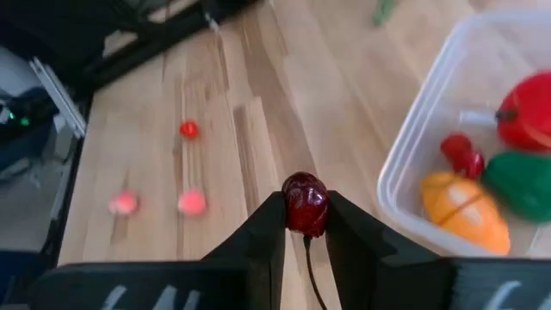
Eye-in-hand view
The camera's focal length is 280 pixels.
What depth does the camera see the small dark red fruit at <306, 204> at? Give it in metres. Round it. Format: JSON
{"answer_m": 0.10}
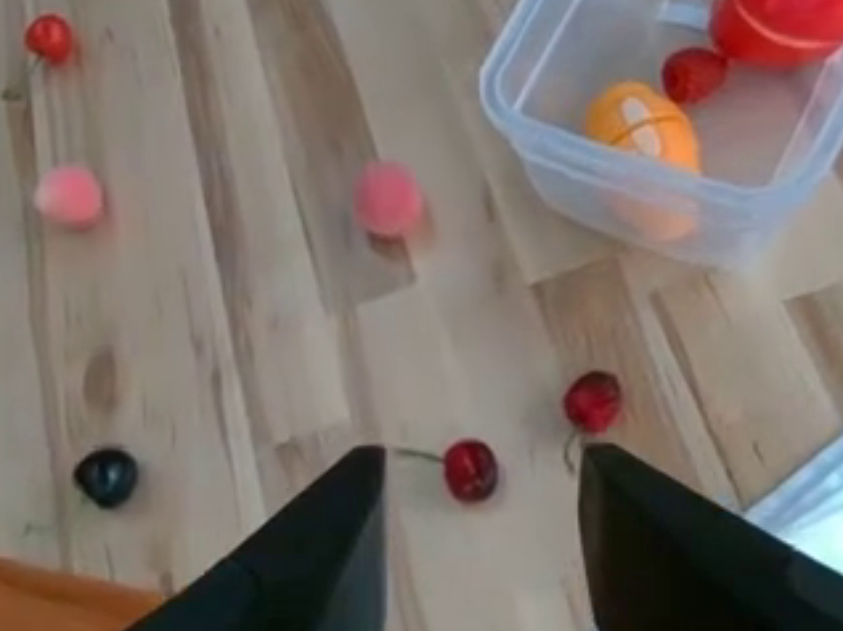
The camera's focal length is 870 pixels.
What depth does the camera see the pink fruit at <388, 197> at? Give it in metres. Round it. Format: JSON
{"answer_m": 0.37}
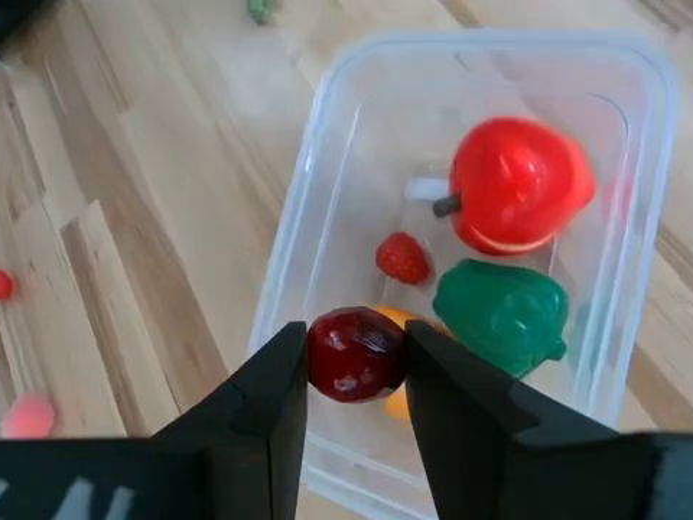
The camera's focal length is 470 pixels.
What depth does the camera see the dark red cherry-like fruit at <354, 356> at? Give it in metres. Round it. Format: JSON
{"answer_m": 0.10}
